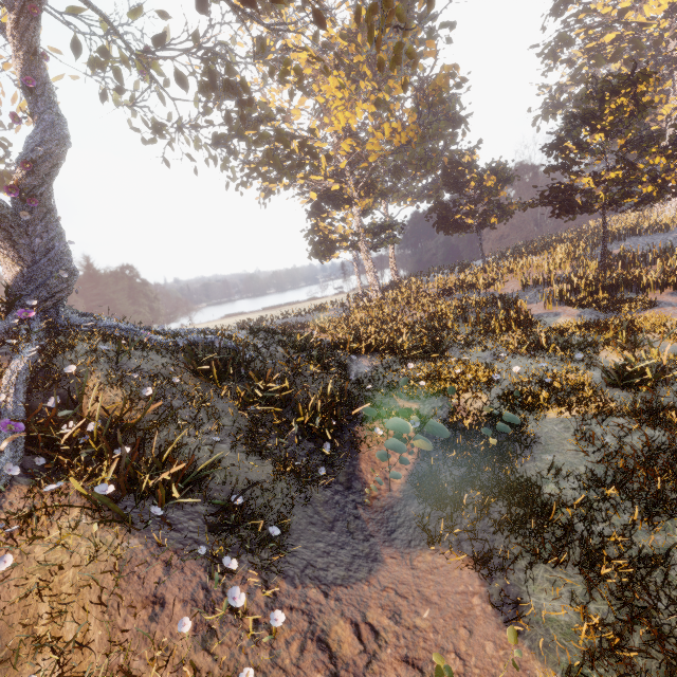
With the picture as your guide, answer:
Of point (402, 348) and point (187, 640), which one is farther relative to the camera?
point (402, 348)

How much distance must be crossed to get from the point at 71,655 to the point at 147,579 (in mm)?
1032

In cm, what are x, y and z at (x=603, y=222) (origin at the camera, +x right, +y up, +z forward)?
(1760, 769, 2248)

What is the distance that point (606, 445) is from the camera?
805cm

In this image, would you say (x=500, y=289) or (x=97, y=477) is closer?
(x=97, y=477)

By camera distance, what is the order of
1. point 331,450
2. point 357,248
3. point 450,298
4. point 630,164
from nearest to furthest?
point 331,450
point 630,164
point 450,298
point 357,248

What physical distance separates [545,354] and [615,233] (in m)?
29.6

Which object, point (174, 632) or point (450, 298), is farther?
point (450, 298)

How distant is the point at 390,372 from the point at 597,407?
22.3 feet

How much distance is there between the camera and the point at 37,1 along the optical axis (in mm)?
10812

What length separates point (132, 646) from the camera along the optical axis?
4.21 metres

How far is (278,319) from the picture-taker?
3953cm

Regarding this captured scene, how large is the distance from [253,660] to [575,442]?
8.08 metres

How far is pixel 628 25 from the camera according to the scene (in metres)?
35.1

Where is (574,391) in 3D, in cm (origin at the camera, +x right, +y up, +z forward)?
(722, -163, 1034)

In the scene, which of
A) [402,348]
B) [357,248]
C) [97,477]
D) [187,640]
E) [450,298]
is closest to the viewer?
[187,640]

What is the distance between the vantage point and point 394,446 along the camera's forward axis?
7328mm

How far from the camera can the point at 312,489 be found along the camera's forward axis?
7.93 meters

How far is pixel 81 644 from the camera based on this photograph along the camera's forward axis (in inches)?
162

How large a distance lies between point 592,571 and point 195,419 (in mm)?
8328

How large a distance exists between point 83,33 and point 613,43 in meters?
49.7

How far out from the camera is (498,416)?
954 centimetres

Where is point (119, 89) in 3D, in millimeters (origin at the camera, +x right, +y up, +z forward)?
(-12705, 14420, 19594)
